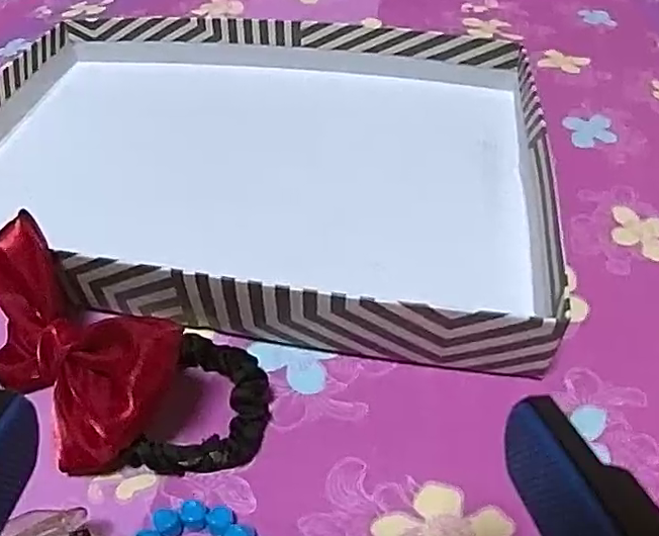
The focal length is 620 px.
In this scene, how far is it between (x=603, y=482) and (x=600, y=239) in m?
0.232

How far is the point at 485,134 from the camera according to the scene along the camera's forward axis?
1.149 ft

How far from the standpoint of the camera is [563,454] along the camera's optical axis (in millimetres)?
93

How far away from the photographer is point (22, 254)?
0.219m

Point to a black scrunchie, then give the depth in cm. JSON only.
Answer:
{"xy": [245, 421], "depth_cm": 21.6}

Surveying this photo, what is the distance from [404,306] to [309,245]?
8.6 centimetres

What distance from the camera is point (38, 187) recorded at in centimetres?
31.9

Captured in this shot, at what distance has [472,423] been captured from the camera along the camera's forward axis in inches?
8.83

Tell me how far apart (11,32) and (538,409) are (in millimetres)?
558

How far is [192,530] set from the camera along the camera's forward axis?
0.194 metres

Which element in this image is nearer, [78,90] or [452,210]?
[452,210]

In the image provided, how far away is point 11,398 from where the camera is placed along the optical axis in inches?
3.89

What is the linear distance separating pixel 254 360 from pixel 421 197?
13.2cm

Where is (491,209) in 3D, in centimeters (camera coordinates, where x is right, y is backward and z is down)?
(8.2, -30.4, -2.8)

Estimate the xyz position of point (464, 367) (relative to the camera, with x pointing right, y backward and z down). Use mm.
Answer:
(53, -237, 39)

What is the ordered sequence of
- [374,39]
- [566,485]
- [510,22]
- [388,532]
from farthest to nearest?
[510,22]
[374,39]
[388,532]
[566,485]

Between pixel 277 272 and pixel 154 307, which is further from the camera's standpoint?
pixel 277 272

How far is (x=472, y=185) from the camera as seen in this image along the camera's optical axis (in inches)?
12.50
